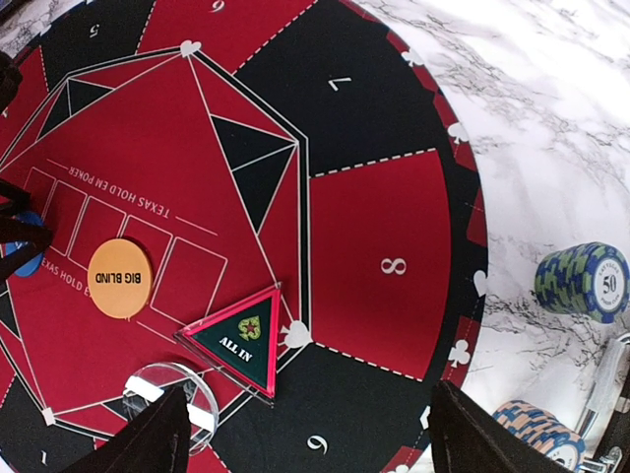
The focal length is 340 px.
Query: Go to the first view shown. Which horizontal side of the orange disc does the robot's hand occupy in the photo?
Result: right
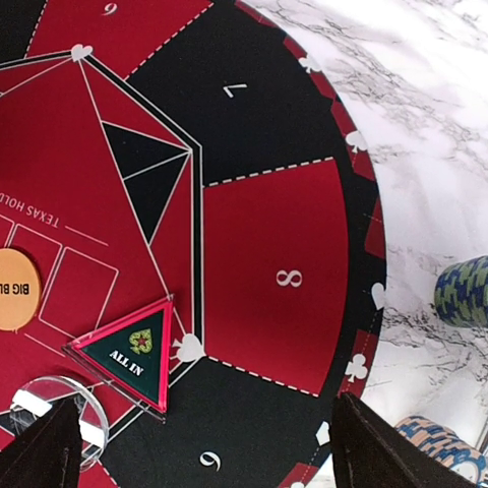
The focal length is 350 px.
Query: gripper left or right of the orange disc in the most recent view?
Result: right
